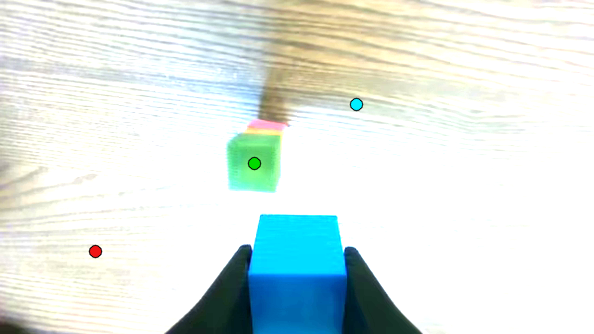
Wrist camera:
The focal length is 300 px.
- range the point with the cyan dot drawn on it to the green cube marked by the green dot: 11.8 cm
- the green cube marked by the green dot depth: 15.8 cm
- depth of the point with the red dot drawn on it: 29.3 cm
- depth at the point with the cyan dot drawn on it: 24.0 cm
